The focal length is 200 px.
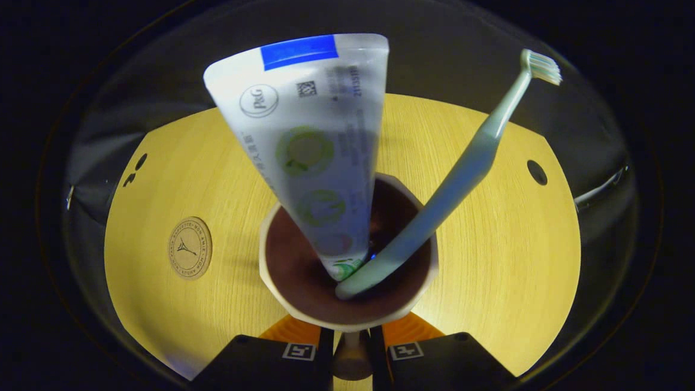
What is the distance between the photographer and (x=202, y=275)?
0.16m

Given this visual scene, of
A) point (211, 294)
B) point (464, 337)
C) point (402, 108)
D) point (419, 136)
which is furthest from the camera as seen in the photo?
point (402, 108)

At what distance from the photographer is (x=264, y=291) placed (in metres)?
0.16

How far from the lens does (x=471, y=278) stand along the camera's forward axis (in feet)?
0.50

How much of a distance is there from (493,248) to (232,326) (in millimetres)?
308

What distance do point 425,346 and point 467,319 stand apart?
0.14 metres

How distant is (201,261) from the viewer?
0.551 feet

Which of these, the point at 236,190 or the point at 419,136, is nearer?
the point at 236,190

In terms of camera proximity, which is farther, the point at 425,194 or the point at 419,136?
the point at 419,136

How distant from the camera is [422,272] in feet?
0.24

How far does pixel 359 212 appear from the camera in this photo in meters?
0.07

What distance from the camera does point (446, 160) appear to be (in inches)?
8.59

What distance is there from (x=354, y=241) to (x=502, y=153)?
0.981 feet

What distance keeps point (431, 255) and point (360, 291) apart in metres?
0.04

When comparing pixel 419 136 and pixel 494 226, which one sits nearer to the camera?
pixel 494 226

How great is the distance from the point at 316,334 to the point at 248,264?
129 millimetres

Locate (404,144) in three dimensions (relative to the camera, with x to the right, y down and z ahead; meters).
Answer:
(0.073, -0.075, 0.231)

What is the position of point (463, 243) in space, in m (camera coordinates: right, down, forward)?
(0.121, 0.055, 0.169)

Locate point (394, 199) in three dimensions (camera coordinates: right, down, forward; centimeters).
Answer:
(2.4, 0.2, 9.7)

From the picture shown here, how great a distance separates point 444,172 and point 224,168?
29.0 cm

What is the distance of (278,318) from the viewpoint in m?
0.14

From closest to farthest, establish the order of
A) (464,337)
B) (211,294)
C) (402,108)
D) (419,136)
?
(464,337) < (211,294) < (419,136) < (402,108)

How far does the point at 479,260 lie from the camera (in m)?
0.16
